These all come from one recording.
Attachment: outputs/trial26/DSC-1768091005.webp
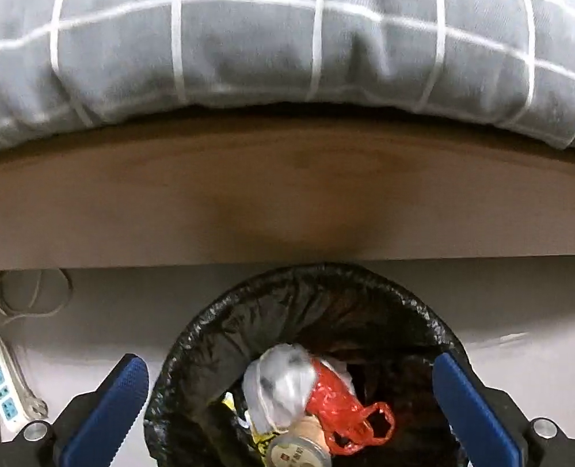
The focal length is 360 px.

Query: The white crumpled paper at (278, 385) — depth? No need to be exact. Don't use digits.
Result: Fifteen inches.
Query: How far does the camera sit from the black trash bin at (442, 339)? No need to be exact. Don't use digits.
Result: Eleven inches.
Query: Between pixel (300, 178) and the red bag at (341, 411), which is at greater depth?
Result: The red bag at (341, 411).
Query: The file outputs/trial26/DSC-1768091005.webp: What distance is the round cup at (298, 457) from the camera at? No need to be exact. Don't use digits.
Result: Fourteen inches.
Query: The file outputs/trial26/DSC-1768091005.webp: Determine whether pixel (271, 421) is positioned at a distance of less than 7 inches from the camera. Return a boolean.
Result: False
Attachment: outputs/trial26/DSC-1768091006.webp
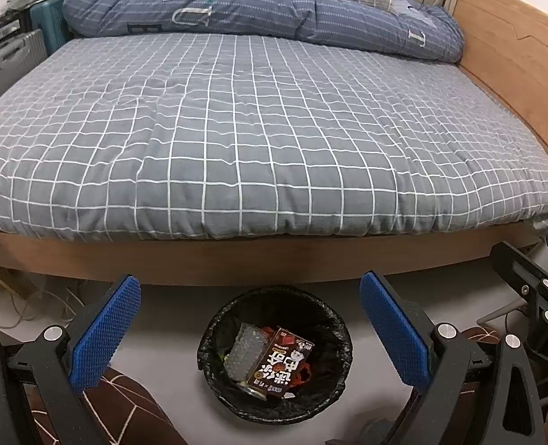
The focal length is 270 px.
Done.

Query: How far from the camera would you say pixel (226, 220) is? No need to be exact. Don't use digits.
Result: Fourteen inches.
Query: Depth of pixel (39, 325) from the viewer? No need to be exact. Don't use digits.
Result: Twenty-three inches.
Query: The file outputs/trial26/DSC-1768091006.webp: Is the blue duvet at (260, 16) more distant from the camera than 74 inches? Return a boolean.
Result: False
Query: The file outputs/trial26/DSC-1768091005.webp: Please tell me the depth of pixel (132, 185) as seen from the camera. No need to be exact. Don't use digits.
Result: Eight inches.
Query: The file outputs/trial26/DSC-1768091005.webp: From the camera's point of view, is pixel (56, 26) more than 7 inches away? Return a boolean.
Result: False
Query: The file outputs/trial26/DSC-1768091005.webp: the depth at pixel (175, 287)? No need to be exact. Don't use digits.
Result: Twenty-two inches.
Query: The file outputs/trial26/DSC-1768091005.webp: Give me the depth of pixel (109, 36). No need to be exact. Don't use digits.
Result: Four inches.
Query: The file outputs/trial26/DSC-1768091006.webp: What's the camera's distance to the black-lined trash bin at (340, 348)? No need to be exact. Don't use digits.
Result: Nineteen inches.
